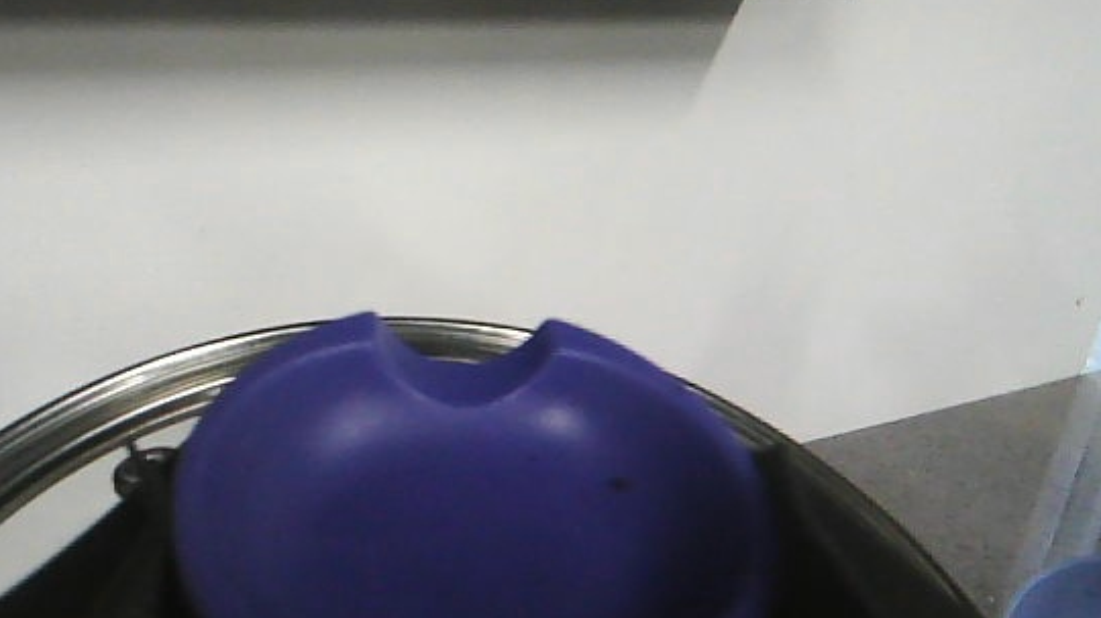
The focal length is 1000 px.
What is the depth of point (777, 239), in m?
0.57
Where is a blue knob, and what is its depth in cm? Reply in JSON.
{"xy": [506, 555], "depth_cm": 10.8}
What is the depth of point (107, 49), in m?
0.38
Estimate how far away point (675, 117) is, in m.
0.51
